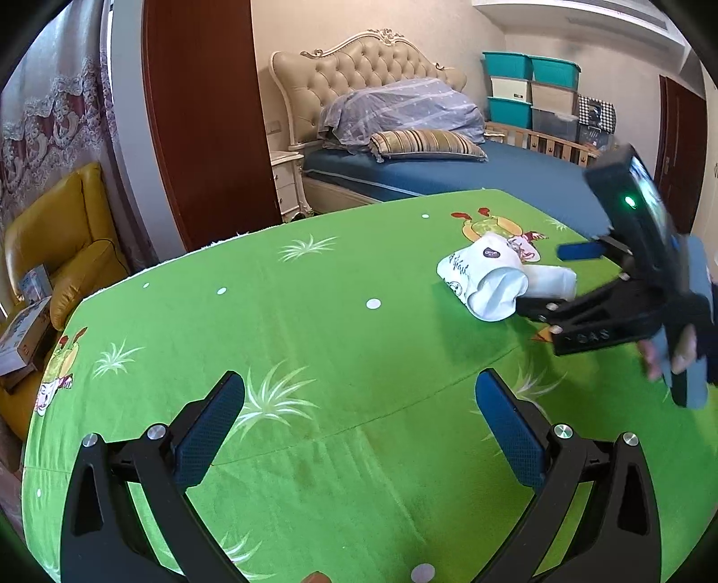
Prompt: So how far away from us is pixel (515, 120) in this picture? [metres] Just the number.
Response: 2.373

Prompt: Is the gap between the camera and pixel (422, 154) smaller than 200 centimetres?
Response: Yes

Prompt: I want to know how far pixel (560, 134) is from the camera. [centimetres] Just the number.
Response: 201.5

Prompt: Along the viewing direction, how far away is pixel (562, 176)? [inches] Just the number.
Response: 42.0

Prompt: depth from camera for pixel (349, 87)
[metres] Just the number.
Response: 1.565

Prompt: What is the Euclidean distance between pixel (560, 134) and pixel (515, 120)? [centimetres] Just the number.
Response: 58.6

